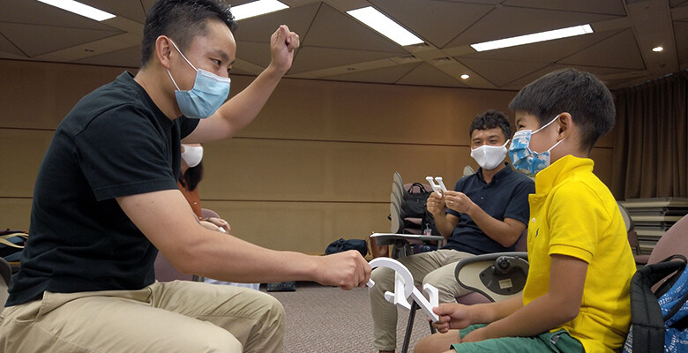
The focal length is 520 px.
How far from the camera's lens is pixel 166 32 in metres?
1.24

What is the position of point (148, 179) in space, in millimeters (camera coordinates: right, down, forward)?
(-350, 6, 931)

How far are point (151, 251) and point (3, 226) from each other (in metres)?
6.16

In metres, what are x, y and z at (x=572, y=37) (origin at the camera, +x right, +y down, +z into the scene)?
(2.15, -1.31, 4.89)

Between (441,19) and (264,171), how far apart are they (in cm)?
319

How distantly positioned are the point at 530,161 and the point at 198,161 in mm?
1930

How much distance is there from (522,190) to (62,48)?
17.3ft

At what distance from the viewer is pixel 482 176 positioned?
8.57 ft

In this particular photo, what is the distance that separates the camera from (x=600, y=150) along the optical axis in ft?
24.1

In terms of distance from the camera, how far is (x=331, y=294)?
5.00 meters

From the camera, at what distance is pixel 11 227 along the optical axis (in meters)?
6.15

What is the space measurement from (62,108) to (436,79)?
467cm

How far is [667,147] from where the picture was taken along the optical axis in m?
6.21

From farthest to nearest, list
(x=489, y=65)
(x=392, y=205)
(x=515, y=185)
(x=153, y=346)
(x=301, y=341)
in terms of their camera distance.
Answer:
(x=489, y=65), (x=392, y=205), (x=301, y=341), (x=515, y=185), (x=153, y=346)

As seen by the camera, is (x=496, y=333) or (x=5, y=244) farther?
(x=5, y=244)

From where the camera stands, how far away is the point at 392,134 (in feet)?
23.1

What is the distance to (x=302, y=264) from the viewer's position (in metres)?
0.99

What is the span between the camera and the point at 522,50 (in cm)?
533

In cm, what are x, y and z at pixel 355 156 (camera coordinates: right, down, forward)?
(15, -27, 696)

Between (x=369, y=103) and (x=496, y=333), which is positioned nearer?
(x=496, y=333)

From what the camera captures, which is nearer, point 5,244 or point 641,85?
point 5,244

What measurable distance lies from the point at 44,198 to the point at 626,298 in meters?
1.18

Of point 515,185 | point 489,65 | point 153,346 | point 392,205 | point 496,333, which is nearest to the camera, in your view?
point 153,346
